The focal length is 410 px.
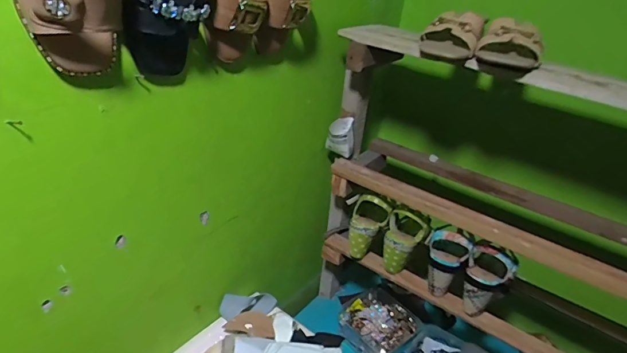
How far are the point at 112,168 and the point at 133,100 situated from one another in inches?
3.94

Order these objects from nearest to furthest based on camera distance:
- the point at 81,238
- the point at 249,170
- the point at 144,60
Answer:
the point at 144,60, the point at 81,238, the point at 249,170

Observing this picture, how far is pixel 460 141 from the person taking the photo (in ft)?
3.78

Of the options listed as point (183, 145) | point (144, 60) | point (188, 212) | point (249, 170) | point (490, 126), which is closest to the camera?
point (144, 60)

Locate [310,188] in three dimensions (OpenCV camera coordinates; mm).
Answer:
(-8, 28, 983)

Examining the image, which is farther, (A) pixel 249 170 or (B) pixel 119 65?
(A) pixel 249 170

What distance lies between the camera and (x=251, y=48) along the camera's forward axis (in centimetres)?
65.3

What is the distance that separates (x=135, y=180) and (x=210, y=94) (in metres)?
0.17

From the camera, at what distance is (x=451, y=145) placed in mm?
1191

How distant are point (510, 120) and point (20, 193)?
94.9cm

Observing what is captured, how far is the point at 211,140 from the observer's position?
685 mm

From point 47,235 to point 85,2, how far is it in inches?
12.16

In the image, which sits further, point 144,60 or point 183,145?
point 183,145

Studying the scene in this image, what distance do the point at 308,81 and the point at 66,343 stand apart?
1.972ft

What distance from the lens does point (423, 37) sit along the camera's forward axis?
0.70 m

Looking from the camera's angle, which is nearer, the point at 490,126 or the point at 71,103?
the point at 71,103

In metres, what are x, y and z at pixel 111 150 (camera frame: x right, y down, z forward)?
(-0.264, -0.034, 0.536)

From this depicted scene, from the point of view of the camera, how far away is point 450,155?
3.995 ft

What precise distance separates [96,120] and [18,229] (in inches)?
6.43

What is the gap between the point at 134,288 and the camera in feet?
2.18

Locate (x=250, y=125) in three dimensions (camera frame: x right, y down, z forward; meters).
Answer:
(-0.117, -0.095, 0.757)

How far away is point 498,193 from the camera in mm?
850

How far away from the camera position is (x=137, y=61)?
1.656 ft
